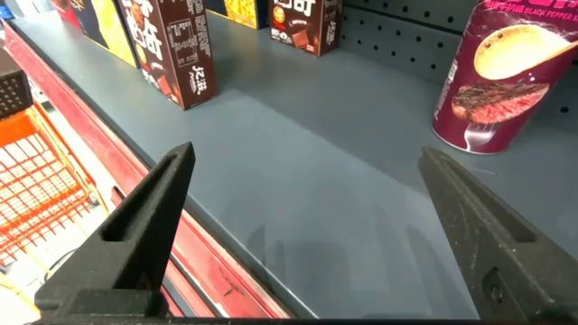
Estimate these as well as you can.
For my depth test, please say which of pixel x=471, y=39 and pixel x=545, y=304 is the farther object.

pixel x=471, y=39

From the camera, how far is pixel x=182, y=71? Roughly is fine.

approx. 12 inches

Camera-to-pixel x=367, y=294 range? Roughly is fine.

approx. 7 inches

